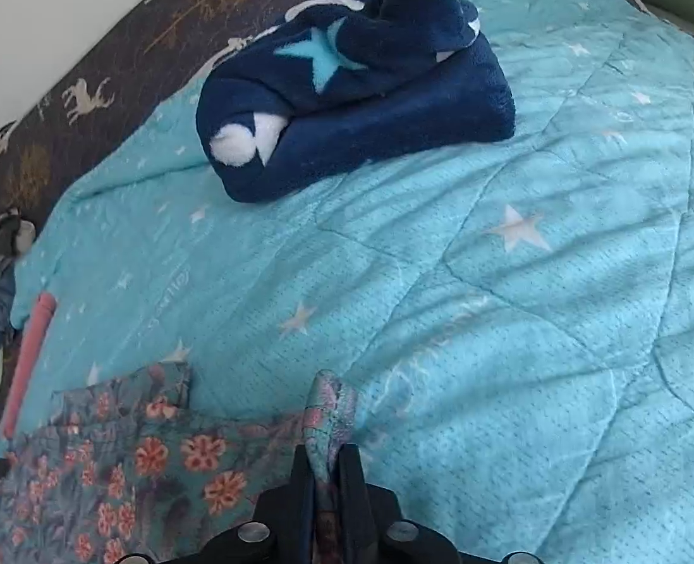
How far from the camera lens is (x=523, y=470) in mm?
95

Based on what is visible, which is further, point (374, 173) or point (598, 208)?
point (374, 173)

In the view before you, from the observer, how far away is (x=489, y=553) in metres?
0.083

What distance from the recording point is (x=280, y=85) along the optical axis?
0.208 meters

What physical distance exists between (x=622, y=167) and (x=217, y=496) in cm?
23.7

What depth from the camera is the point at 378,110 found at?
0.210 metres

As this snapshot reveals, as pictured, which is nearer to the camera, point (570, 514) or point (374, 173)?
point (570, 514)

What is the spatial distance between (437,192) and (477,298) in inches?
2.69

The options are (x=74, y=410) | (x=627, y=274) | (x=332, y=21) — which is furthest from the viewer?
(x=74, y=410)

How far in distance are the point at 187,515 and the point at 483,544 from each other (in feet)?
0.358

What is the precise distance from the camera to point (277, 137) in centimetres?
23.7

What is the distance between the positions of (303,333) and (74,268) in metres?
0.826

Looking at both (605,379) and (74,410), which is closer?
(605,379)

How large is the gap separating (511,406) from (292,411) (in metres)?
0.079

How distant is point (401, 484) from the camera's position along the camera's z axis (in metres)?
0.107

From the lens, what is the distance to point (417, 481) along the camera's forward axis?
106 millimetres

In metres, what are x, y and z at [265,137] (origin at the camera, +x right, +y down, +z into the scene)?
(-0.049, -0.091, 0.227)

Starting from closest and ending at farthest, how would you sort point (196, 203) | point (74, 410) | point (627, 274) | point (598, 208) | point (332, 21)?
1. point (627, 274)
2. point (598, 208)
3. point (332, 21)
4. point (74, 410)
5. point (196, 203)

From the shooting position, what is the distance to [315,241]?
20.4cm

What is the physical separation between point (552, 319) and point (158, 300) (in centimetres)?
25.4

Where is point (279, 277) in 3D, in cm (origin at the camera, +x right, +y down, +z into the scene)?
(-3.5, -0.2, 20.1)

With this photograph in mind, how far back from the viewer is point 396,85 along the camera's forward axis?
0.204 metres

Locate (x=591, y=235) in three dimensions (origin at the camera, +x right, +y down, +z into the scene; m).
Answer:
(0.098, -0.023, 0.136)
